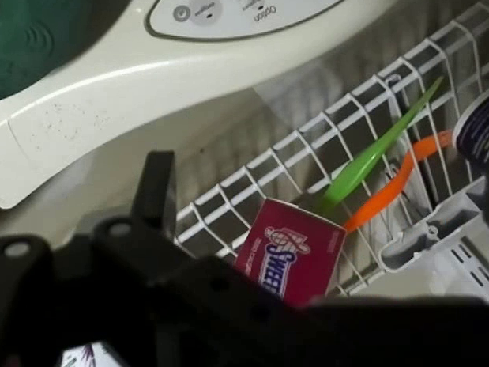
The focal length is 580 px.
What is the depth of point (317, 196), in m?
0.477
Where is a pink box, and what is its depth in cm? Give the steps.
Position in the image: (288, 253)
Endpoints: (249, 232), (333, 274)
Size in pixels = sqrt((333 - 249)**2 + (274 - 232)**2) = 94 px
Physical size ~ 6.5 cm
Depth = focal length * physical size / size in pixels = 580 * 6.5 / 94 = 40.1 cm
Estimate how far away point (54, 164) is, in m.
0.665
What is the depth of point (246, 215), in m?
0.455
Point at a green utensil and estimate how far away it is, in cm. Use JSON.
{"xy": [359, 168], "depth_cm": 46.8}
